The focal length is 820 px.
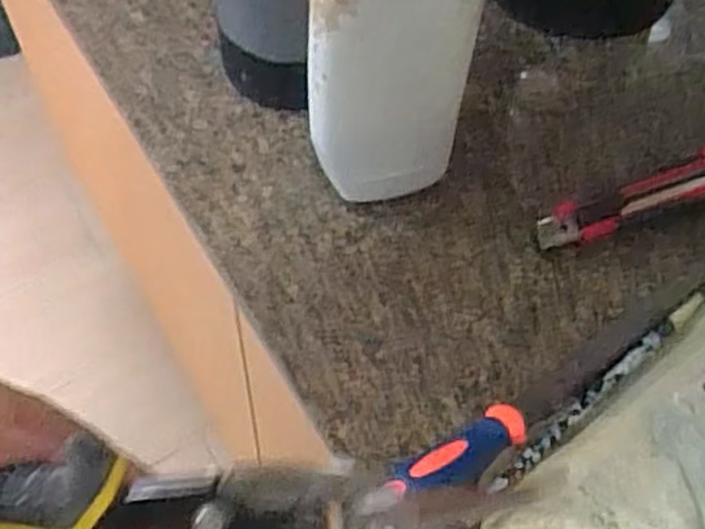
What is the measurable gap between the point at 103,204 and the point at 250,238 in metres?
1.235

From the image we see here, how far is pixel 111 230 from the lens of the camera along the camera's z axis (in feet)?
5.519

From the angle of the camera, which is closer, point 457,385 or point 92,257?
point 457,385

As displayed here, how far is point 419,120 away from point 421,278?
95 millimetres

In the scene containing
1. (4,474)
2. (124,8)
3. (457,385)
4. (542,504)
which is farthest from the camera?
(124,8)

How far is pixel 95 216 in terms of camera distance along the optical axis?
5.493ft

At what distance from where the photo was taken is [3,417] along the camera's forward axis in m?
0.266

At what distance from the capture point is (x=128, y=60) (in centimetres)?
57.4

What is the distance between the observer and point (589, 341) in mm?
477

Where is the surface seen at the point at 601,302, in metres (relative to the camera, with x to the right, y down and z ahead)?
(0.149, 0.023, 0.492)

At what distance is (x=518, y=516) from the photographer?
0.415 meters

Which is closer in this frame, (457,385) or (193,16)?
(457,385)

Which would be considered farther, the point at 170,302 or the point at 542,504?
the point at 170,302

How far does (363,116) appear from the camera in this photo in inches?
17.83

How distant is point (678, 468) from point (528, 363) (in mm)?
101

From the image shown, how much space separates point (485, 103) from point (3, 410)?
1.321 ft

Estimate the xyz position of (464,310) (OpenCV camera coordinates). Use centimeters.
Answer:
(6.6, 2.7, 48.7)

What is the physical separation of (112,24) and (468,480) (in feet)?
1.324

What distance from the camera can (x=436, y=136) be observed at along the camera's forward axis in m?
0.476

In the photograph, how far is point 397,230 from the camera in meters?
0.514

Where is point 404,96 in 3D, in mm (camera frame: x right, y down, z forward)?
(28, -91, 445)

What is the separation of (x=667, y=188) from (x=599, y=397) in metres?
0.158

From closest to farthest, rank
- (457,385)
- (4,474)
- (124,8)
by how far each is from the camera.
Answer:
(4,474)
(457,385)
(124,8)
